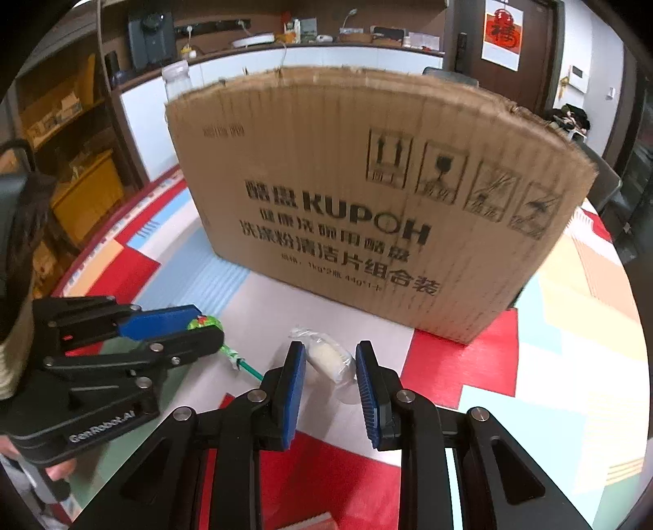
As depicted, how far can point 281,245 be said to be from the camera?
162mm

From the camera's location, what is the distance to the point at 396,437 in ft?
0.209

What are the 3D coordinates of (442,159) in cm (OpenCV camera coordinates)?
(4.1, -4.4, 7.8)

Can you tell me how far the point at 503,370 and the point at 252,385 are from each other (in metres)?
0.185

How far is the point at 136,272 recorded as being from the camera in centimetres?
22.1

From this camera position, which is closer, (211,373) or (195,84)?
(211,373)

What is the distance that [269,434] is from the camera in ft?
0.209

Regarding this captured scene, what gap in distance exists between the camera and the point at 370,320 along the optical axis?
183 millimetres

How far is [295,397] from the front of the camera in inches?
3.30

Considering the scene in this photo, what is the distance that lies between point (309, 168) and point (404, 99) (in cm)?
5.4

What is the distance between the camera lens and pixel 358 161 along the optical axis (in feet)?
0.309

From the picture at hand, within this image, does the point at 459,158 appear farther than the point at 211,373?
No

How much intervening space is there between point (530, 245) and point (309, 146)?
10.6 cm

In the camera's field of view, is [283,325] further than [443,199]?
Yes

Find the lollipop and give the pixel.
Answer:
(203, 323)

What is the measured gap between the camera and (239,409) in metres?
0.069

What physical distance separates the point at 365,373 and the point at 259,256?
128 millimetres

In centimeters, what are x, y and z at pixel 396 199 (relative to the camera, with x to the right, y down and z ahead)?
(2.8, -3.5, 10.0)

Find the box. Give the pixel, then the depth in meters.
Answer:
(368, 204), 0.109 meters
